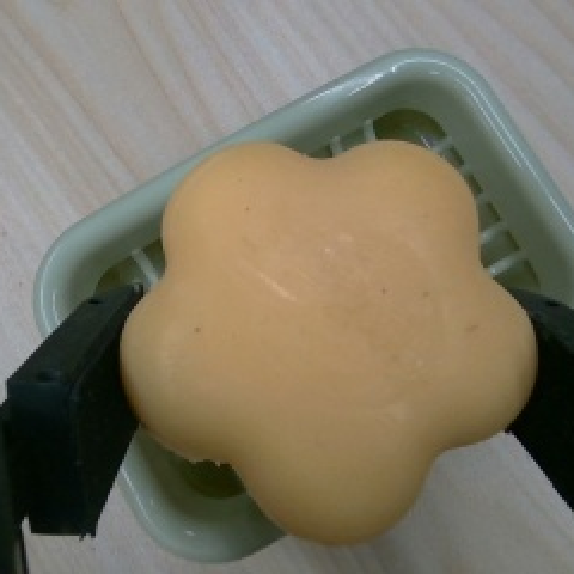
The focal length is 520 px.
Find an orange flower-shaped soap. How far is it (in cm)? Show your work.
Location: (331, 355)
Endpoints: (173, 449), (470, 196)
Size in the image = √((470 - 173)² + (449 - 196)²) = 390 px
Actual size ≈ 5.6 cm
Depth = focal length × actual size / size in the image = 520 × 5.6 / 390 = 7.5 cm
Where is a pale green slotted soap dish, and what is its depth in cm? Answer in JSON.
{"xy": [417, 99], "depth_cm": 13.0}
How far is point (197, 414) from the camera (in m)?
0.07
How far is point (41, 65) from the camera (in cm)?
16.2
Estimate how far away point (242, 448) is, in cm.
6.8
